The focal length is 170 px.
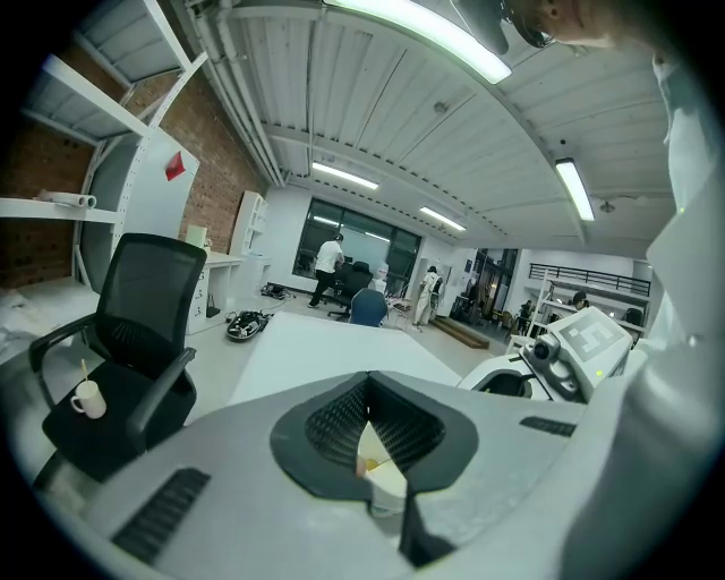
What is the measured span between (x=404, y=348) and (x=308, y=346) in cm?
38.2

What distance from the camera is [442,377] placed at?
0.494m

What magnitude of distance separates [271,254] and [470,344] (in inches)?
209.93

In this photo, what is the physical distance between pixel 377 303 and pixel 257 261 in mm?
2305

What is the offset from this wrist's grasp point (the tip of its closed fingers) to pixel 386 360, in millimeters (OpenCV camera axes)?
(67, 181, 419)

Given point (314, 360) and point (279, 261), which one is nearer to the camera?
point (314, 360)

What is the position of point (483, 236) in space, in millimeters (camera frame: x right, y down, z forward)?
(3200, -1408, 3971)

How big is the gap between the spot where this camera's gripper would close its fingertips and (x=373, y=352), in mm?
483

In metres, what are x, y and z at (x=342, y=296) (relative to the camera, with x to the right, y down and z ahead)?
(-0.387, 0.141, 3.131)

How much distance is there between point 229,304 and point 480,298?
5.917m

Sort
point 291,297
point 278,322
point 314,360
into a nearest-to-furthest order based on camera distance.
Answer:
point 314,360 < point 278,322 < point 291,297

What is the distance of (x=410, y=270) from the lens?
5.001 meters

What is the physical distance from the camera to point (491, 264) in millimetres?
4406

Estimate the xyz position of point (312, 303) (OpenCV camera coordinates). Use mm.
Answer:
(-1086, 305, 3521)

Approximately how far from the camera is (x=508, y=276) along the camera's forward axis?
441.2 cm

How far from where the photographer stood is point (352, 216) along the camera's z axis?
4.594 m

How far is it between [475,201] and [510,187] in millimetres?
848

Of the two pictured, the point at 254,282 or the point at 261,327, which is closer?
the point at 261,327

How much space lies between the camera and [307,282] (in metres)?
4.402

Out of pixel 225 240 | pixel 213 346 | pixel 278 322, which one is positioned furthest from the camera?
pixel 225 240

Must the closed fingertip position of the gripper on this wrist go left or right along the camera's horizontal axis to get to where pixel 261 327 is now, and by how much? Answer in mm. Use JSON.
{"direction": "left", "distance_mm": 1234}

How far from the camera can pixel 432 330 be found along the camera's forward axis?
4.115 metres

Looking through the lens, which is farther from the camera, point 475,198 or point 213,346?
point 475,198

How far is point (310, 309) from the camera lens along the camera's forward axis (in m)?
3.248

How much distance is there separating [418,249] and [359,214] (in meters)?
2.003

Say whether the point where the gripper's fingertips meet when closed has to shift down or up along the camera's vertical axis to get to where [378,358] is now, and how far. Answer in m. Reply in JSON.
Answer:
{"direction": "down", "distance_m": 0.174}

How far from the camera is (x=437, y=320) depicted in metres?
4.765
